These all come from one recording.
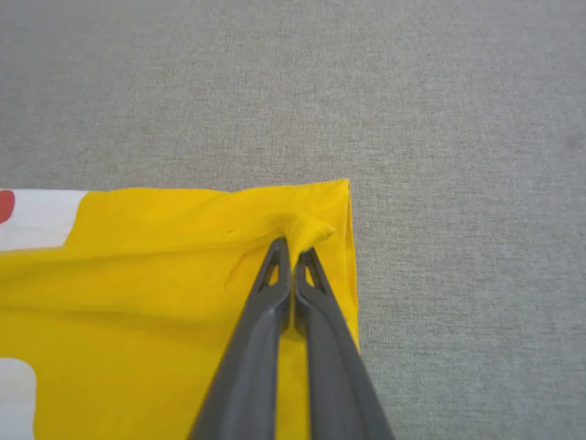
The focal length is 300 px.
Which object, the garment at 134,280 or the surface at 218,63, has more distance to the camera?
The surface at 218,63

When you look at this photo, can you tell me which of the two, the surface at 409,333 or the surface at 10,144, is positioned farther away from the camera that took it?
The surface at 10,144

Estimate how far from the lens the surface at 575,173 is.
Roughly 16.3 centimeters

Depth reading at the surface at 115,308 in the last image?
Roughly 13.5 centimeters

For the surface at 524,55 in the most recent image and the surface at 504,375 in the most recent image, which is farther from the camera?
The surface at 524,55 in the most recent image

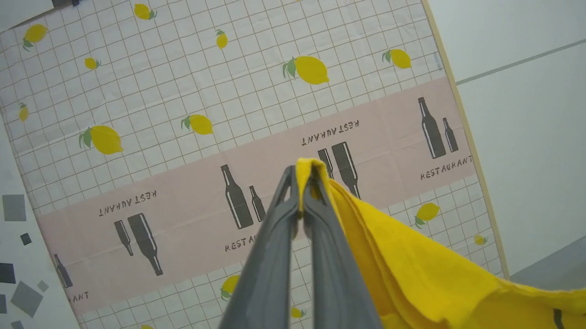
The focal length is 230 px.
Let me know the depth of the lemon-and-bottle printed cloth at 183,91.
Roughly 61.3 centimeters

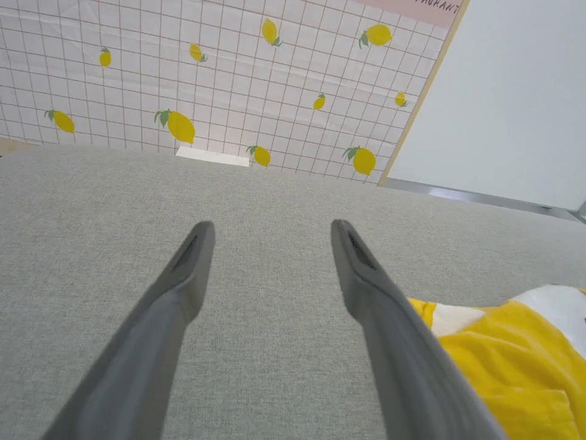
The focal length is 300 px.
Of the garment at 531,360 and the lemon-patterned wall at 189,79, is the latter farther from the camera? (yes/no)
Yes

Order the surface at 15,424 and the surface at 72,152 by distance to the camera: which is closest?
The surface at 15,424

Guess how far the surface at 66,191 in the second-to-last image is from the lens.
Roughly 62.2 centimeters

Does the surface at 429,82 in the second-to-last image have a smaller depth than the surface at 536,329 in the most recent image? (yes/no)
No

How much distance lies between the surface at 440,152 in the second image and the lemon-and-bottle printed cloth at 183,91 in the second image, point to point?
Roughly 73.4 centimeters

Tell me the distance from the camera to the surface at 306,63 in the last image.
Roughly 78.7 centimeters

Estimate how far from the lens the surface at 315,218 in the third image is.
Roughly 34.6 centimeters

